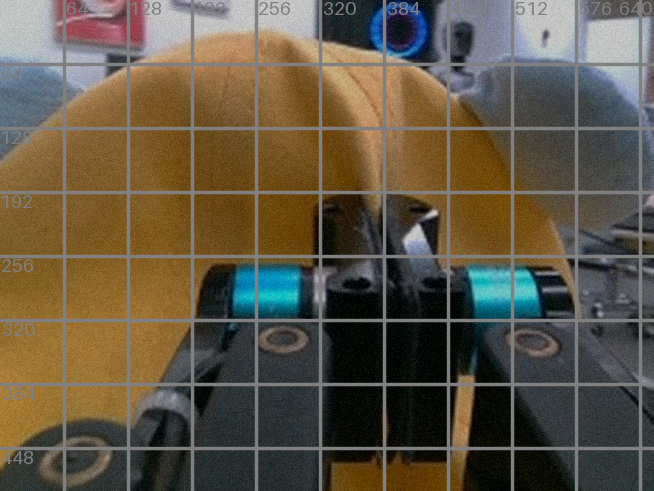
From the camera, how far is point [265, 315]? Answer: 0.086 metres
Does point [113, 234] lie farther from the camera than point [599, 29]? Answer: no
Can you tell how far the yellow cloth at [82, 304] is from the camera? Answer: 0.129 metres
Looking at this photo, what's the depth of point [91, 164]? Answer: 0.126 metres
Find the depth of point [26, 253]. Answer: 0.122 metres
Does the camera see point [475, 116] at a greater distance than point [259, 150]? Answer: yes
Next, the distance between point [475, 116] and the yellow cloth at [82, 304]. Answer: 0.112 metres
